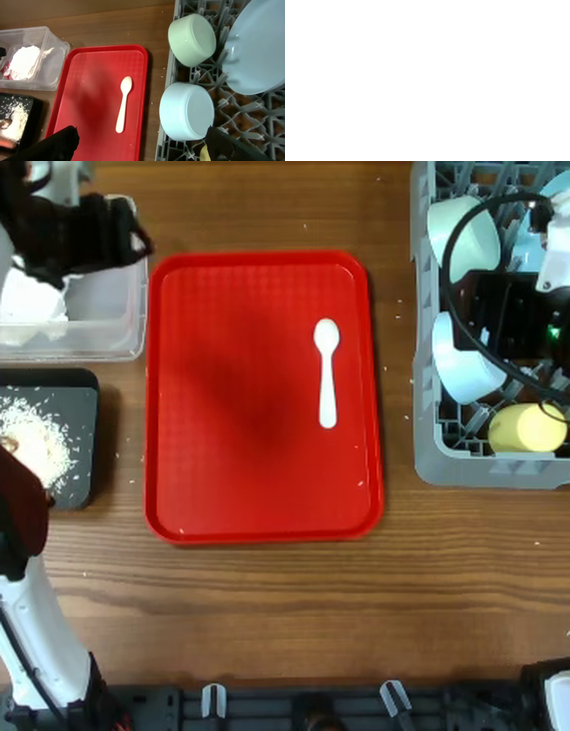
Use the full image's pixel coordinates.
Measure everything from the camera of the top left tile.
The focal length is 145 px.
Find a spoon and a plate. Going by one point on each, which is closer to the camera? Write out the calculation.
Spoon: pixel (123, 105), depth ≈ 40.3 cm
Plate: pixel (258, 50), depth ≈ 27.4 cm
Comparison: 27.4 < 40.3
Answer: plate
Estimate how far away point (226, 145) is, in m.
0.073
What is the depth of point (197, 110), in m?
0.256
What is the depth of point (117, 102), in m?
0.416
